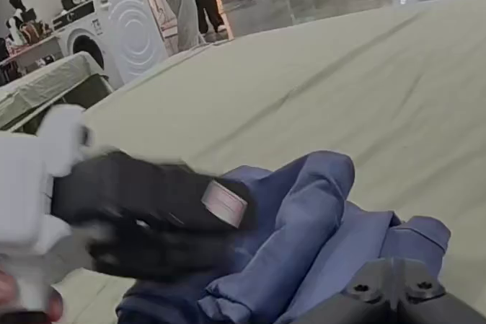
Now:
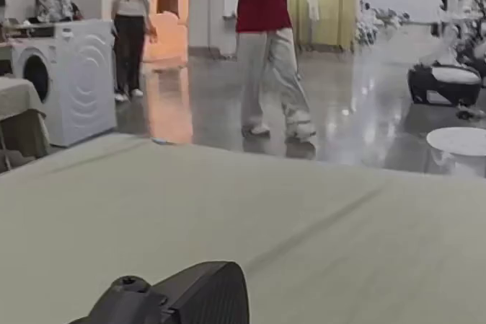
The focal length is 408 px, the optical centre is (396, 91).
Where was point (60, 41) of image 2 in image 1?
[101, 13]
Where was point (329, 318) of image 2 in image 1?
[398, 82]
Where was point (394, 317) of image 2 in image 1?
[455, 68]
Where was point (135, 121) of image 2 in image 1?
hidden
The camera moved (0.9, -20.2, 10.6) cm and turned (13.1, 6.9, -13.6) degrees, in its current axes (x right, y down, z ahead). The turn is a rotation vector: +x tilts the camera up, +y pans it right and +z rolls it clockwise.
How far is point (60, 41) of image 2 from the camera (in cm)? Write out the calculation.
Match in image 1: (101, 13)
Lens distortion: too large to triangulate
Depth ≈ 207.5 cm
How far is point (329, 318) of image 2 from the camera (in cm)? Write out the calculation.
Match in image 1: (398, 82)
Lens distortion: too large to triangulate
Depth ≈ 52.4 cm
